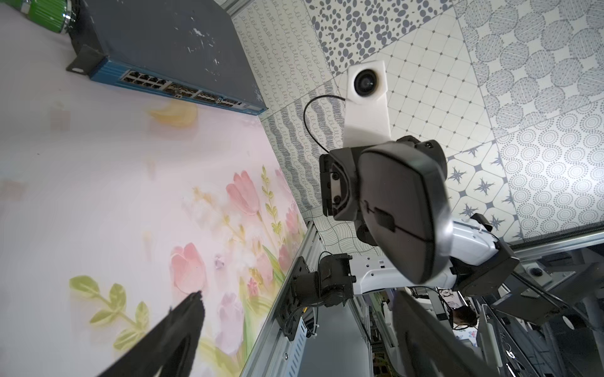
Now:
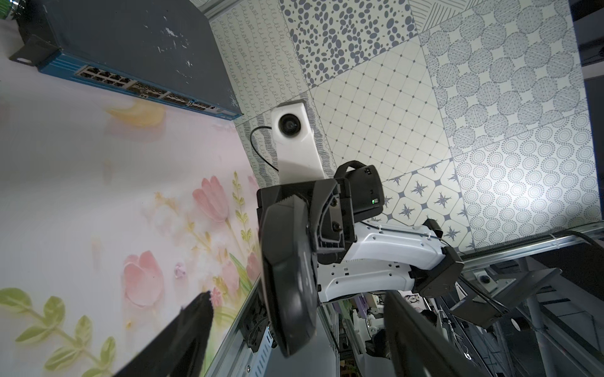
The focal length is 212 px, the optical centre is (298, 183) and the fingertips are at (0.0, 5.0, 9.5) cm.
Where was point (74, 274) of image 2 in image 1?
[130, 264]
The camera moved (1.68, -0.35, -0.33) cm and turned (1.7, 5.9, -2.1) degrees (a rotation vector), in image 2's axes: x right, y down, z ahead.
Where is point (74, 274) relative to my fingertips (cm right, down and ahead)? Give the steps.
Match in image 1: (130, 264)
Lens distortion: small, but non-square pixels can throw off triangulation
Depth ≈ 21.8 cm
Right of the camera ≈ -23.1 cm
Down from the camera ≈ 8.9 cm
Offset = (right, down, depth) - fingertips = (-23.1, 8.9, 21.8) - (0.0, 5.0, 9.5) = (-23.1, 3.9, 12.3) cm
Would the fingertips close on that exact spot? no
